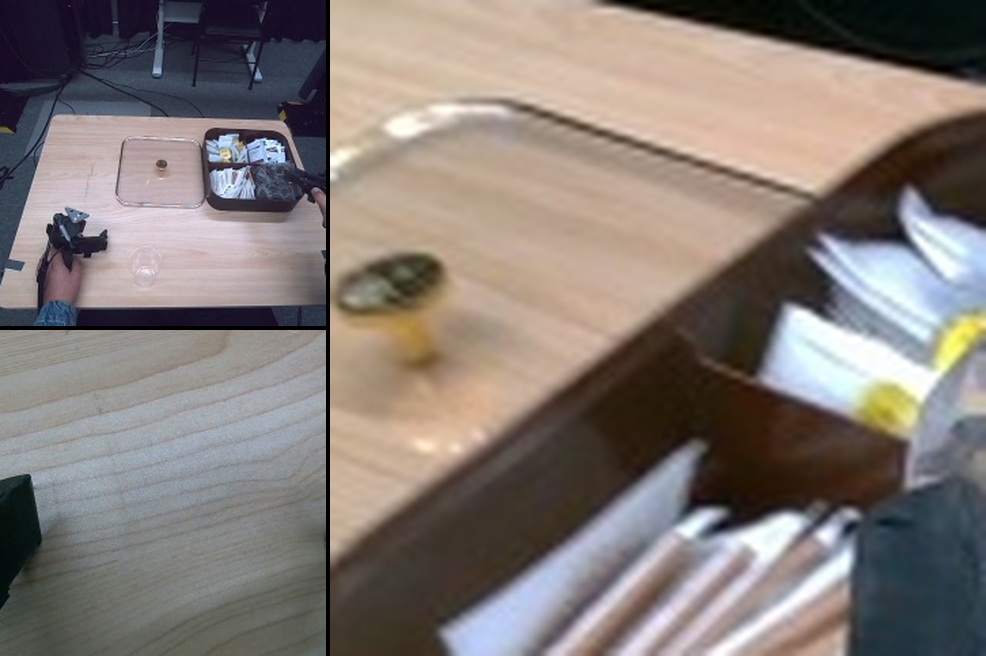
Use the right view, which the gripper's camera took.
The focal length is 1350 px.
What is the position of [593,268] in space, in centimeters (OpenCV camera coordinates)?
(-1.9, -1.8, 45.7)

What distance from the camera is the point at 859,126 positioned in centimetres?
50.5

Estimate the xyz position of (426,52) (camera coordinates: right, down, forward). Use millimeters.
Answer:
(-95, -117, 633)

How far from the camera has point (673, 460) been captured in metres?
0.291

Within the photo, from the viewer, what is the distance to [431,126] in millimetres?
568

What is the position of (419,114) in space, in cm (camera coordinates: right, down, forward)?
(-8.9, -8.2, 57.4)

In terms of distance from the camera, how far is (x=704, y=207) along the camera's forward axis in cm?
47.6

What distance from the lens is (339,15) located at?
68.6cm

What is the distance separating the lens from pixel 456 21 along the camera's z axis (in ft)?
2.146

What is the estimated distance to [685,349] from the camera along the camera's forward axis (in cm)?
31.4

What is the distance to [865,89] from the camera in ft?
1.736

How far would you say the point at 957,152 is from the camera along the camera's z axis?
36.4cm
